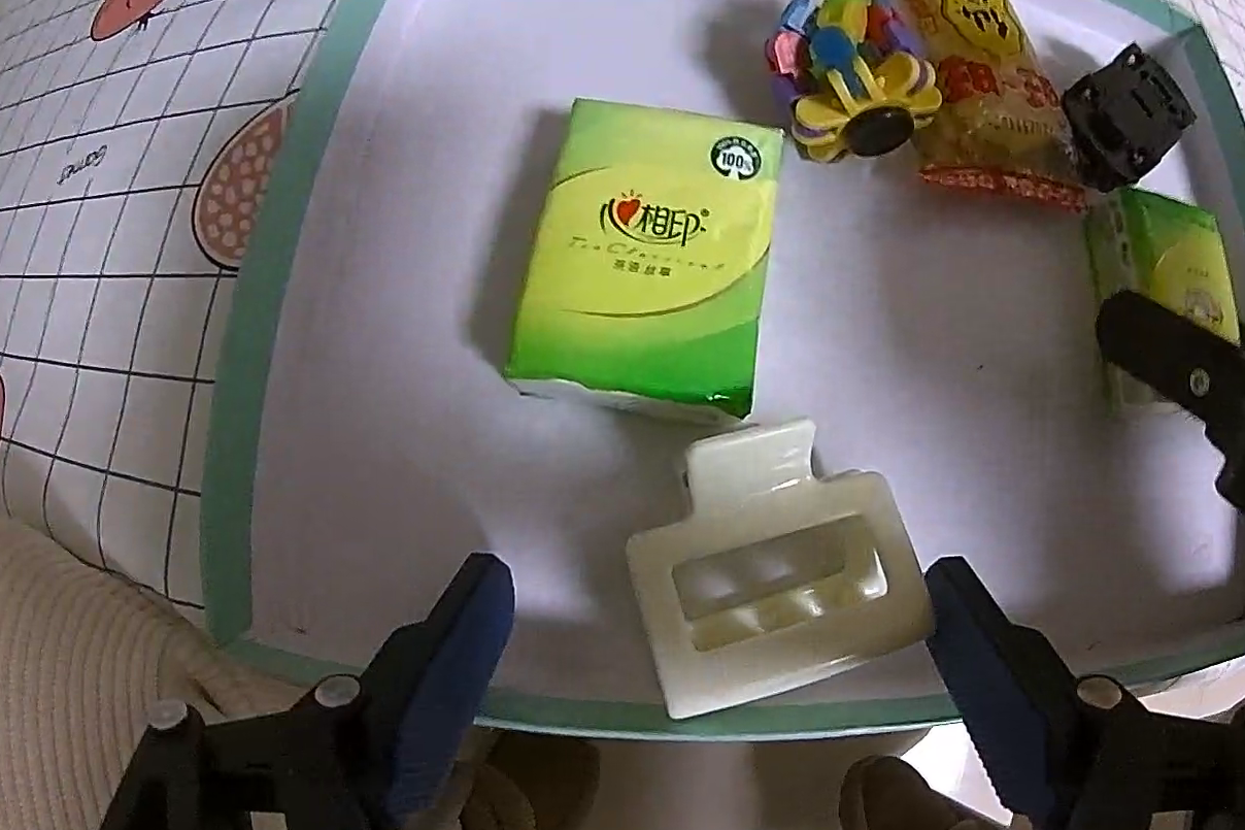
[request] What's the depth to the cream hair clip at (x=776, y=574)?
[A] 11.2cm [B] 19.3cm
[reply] A
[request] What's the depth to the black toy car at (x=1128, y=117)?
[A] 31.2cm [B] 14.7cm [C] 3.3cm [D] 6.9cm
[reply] B
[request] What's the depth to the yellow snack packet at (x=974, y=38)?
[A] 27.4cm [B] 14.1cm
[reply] B
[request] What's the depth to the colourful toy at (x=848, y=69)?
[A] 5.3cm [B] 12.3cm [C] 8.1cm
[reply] B
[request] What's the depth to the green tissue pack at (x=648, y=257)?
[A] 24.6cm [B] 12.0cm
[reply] B
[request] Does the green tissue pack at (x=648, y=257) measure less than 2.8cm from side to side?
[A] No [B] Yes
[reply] A
